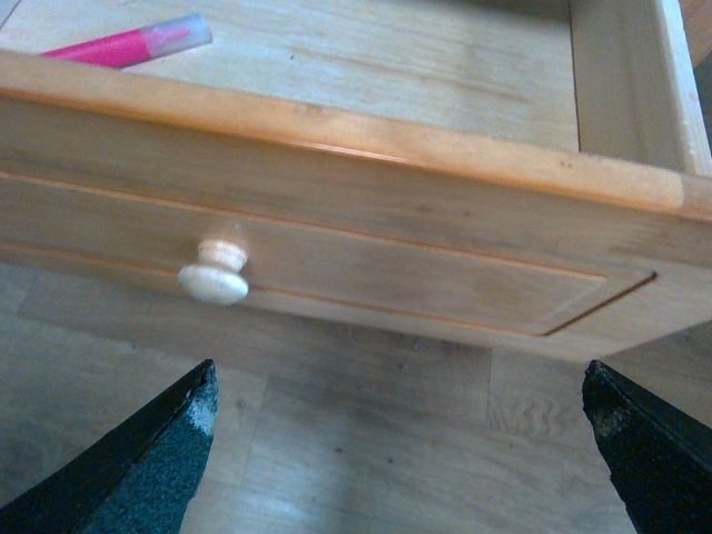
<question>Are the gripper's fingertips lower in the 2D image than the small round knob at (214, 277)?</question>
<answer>Yes.</answer>
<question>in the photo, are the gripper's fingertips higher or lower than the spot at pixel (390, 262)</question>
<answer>The gripper's fingertips are lower in the photo.</answer>
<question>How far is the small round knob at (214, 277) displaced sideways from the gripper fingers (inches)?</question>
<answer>For the small round knob at (214, 277): 2.3 inches to the left.</answer>
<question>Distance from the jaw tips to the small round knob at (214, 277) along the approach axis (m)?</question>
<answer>0.056 meters ahead.</answer>
